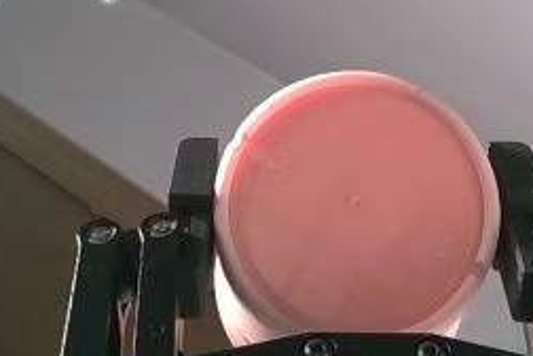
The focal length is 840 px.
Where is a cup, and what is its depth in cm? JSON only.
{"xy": [352, 223], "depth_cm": 15.6}
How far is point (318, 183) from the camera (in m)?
0.161
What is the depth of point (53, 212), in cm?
120.1
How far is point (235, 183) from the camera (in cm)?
16.1
